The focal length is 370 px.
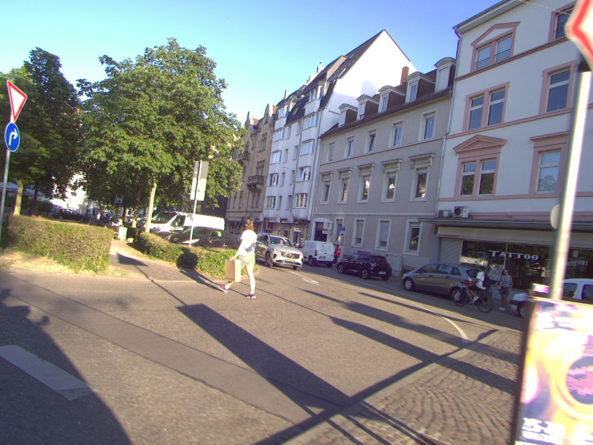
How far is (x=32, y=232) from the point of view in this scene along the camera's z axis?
8.77 metres

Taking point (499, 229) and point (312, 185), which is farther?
point (312, 185)

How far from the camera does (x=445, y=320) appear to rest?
391 inches

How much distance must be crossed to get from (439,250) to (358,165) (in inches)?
437

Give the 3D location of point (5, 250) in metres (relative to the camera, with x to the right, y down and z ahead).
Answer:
(-7.27, 0.68, 8.88)

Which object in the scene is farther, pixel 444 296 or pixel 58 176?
pixel 58 176

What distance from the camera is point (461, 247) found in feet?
70.5

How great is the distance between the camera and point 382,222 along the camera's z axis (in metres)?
27.8

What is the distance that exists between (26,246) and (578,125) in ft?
36.0

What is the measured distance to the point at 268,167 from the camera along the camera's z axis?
160 feet

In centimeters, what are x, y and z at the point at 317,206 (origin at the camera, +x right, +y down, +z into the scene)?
(201, -147, 3629)

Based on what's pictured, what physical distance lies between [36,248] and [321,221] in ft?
91.1

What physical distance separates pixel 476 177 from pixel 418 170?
4639mm

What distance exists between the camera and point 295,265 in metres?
19.4

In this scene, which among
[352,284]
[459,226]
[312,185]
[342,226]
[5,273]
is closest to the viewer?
[5,273]

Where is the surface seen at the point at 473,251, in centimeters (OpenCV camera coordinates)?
(1023, 166, 2160)

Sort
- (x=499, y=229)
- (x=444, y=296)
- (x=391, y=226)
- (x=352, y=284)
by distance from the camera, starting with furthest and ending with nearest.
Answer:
(x=391, y=226), (x=499, y=229), (x=444, y=296), (x=352, y=284)

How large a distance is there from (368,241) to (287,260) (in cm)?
1147

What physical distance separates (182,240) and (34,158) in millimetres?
10339

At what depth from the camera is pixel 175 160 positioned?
60.5 feet

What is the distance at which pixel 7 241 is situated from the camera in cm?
938

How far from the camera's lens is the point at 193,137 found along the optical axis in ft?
55.9

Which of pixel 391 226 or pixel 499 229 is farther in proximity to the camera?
pixel 391 226
